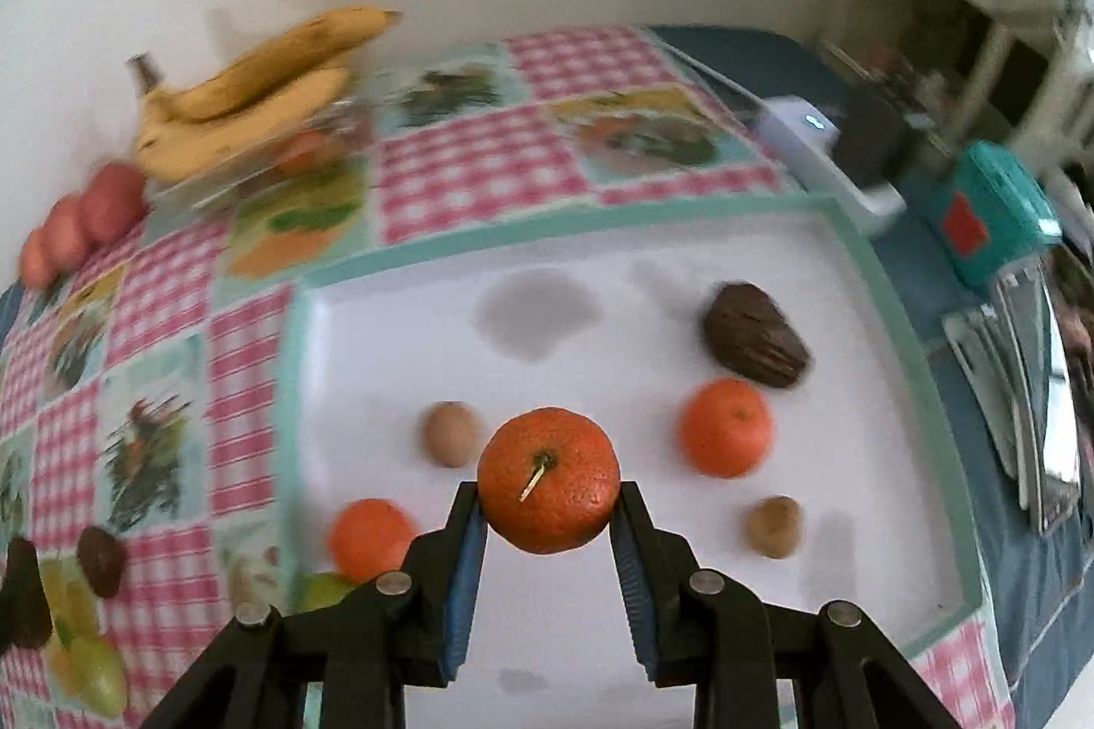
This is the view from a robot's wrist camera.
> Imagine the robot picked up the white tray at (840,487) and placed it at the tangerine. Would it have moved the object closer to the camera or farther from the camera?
closer
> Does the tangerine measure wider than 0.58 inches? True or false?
true
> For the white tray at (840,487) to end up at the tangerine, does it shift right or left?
left
